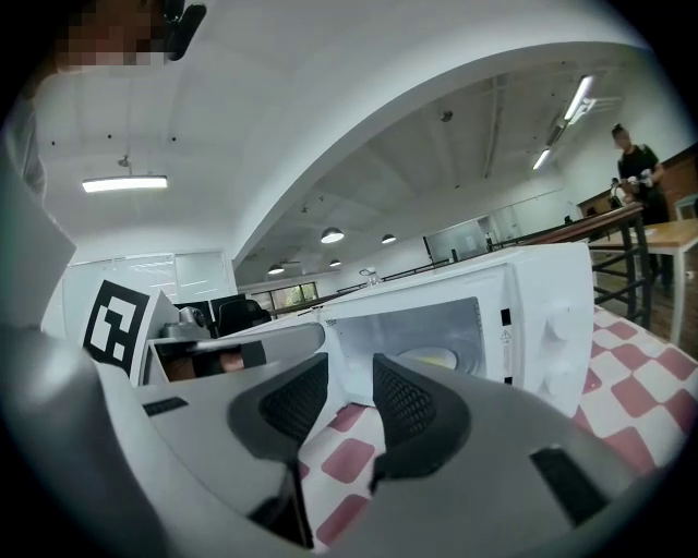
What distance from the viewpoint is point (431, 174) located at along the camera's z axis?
328.3cm

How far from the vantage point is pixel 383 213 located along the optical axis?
4883 millimetres

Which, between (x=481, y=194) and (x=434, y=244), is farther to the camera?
(x=434, y=244)

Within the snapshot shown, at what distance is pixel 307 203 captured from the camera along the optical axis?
344.8 centimetres

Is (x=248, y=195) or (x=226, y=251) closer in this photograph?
(x=248, y=195)

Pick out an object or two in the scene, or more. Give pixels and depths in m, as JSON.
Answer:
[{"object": "plate", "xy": [430, 358], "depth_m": 0.337}]

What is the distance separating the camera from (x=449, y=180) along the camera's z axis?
3511mm

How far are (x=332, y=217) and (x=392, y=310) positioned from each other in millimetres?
4398

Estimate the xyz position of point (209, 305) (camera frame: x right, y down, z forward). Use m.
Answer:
(-1.259, 0.276, 1.210)

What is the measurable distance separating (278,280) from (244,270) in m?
1.174

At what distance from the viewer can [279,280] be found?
5.399 metres

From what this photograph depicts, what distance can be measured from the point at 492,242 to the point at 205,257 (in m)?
6.839

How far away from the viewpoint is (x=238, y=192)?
90.26 inches

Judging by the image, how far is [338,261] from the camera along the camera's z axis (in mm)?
5820

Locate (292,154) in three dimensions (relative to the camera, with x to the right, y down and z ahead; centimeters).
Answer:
(-58.5, -124.0, 141.8)

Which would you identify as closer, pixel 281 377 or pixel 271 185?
pixel 281 377

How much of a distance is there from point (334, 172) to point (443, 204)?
3.294 metres

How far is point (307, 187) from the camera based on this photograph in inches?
61.84
